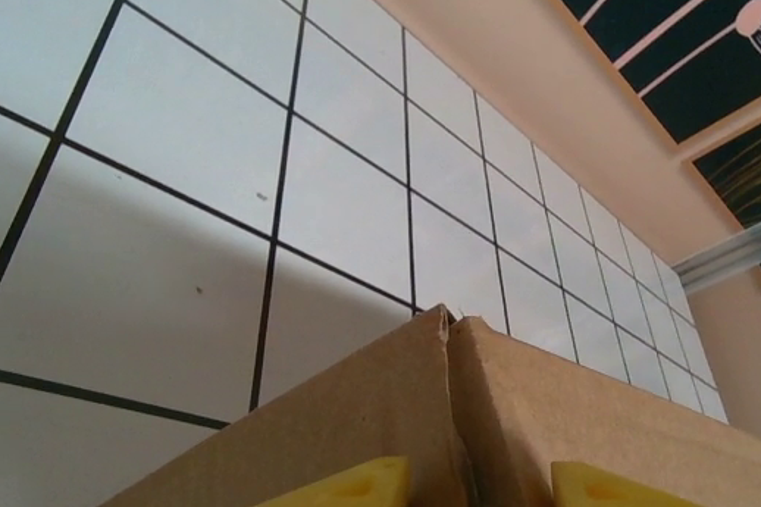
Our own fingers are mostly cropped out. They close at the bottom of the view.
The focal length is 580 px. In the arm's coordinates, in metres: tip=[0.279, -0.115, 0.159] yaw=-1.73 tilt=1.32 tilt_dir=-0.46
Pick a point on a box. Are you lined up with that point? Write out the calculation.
Box: pixel (484, 407)
Where the gripper would land if lowered straight down: (474, 489)
Gap right in the image ≈ -0.004 m
Gap up in the image ≈ 0.012 m
Image right, in the arm's axes = (cos(yaw), sin(yaw)) = (cos(-1.73), sin(-1.73)) = (-0.159, -0.987)
Image up, in the arm's axes = (-sin(yaw), cos(yaw)) = (0.987, -0.159)
Move = gap right × image right + gap up × image up = -0.004 × (-0.159, -0.987) + 0.012 × (0.987, -0.159) = (0.012, 0.002) m
Goal = tip + move = (0.279, -0.115) + (0.012, 0.002) = (0.291, -0.113) m
Distance to move = √(0.012² + 0.002²) = 0.012 m
Lined up (within 0.02 m)? 0.012 < 0.02, so yes
